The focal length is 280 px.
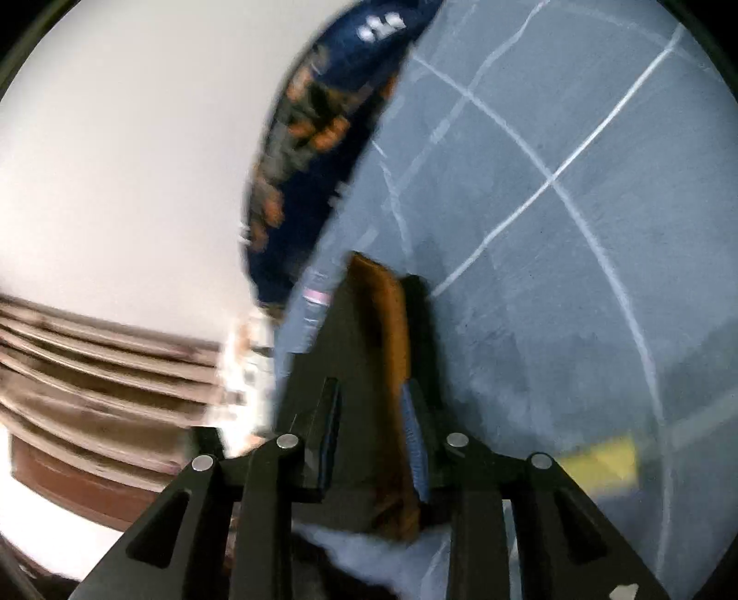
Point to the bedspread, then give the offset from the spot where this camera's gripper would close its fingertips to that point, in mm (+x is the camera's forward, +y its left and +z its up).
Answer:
(554, 277), offset (-22, -83, 53)

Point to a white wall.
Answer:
(115,162)

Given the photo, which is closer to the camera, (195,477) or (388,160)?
(195,477)

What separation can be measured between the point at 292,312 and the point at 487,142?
1.759 feet

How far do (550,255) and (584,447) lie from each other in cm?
8.5

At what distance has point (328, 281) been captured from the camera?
1.351 feet

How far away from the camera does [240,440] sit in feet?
2.38

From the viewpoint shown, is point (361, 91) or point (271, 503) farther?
point (361, 91)

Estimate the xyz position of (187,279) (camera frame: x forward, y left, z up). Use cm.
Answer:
(82.3, 61.4, 11.4)

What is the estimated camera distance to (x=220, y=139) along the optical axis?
465 mm

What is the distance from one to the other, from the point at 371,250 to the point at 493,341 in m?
0.18

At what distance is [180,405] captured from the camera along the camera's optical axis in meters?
0.97

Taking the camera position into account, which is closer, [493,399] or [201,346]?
[493,399]

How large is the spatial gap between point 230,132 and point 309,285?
1.241 ft

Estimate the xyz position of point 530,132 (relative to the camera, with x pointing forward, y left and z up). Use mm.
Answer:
(118, -93, 104)

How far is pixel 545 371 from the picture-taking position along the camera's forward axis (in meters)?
0.10

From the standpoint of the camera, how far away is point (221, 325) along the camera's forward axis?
107.3cm

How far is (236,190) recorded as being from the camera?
1.923ft

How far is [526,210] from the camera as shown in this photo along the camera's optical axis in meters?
0.12
